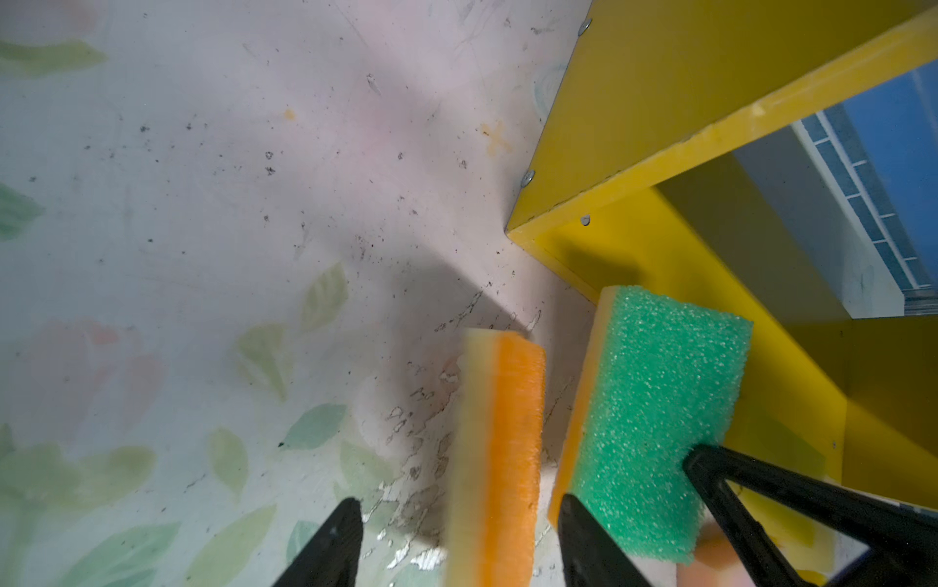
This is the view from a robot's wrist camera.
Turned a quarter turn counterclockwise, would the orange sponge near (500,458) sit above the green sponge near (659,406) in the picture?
no
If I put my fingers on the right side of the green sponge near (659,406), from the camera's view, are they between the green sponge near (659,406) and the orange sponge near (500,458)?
no
